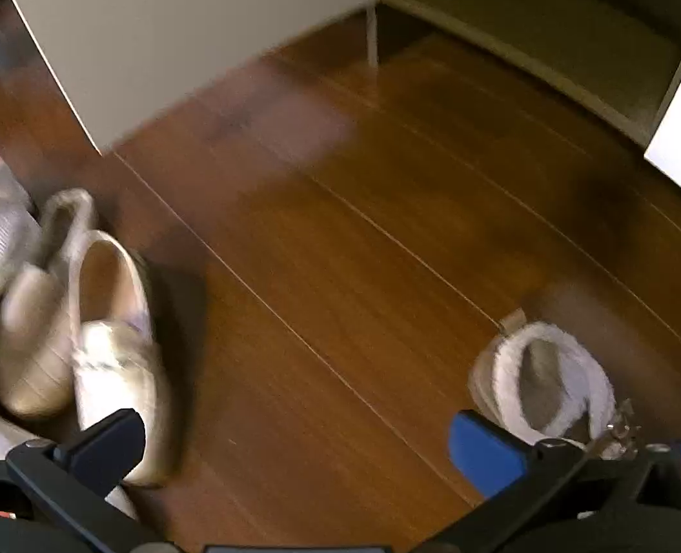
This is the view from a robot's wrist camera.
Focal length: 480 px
camera range to point x=435, y=233 = 50.2cm
point x=325, y=410 distance from lens = 41.0cm
nearer to lens (point x=419, y=130 / point x=507, y=413) = Point x=507, y=413
point x=654, y=273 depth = 47.1cm
lens-to-point x=607, y=48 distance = 47.5cm
point x=328, y=299 camera depth = 46.6cm
